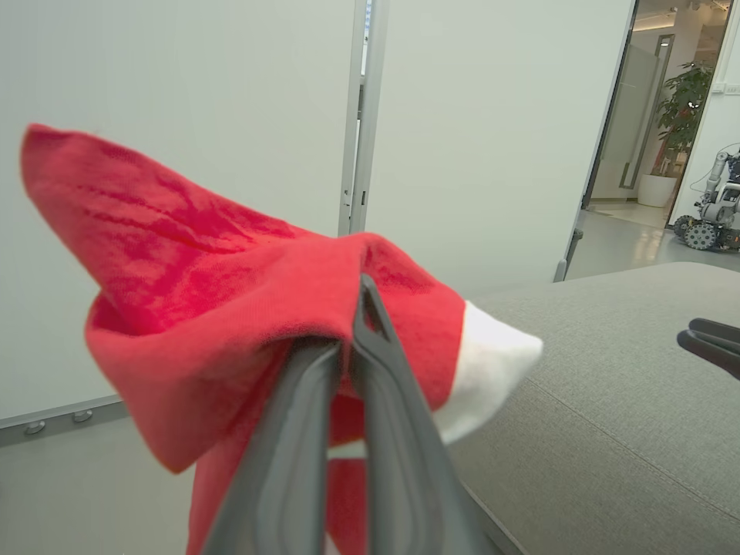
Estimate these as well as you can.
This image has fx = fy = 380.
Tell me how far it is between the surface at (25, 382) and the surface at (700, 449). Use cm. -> About 101.4 cm
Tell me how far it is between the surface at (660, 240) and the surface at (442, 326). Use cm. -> About 426.4 cm
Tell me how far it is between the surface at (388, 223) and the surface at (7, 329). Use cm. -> About 82.5 cm
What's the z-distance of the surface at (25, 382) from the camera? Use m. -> About 0.632 m
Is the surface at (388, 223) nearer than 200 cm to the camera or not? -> Yes
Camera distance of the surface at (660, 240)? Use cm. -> About 350.4 cm
